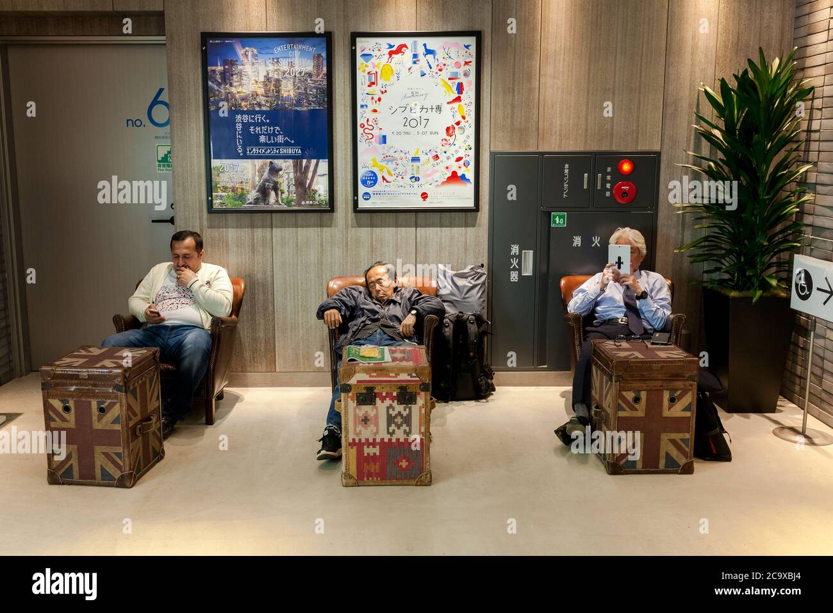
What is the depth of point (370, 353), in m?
3.92
